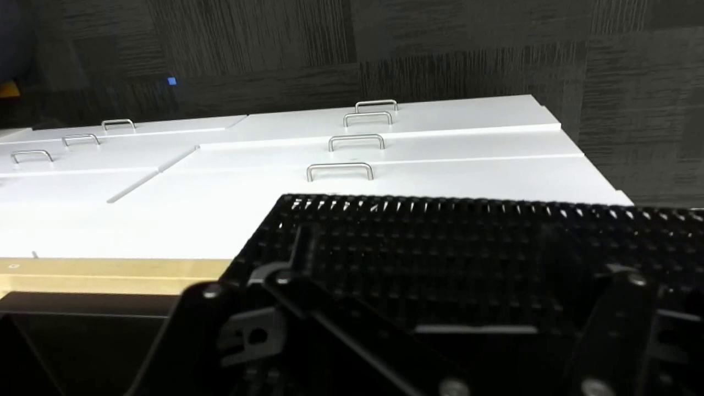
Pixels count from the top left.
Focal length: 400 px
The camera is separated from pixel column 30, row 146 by 1190 mm.
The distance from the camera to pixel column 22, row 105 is 1506 mm.
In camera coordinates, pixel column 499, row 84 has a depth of 1147 mm.
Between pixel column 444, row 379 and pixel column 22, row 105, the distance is 1942 mm.
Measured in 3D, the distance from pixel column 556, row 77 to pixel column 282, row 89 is 800 mm.
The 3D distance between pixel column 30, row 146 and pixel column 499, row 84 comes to 1376 mm.
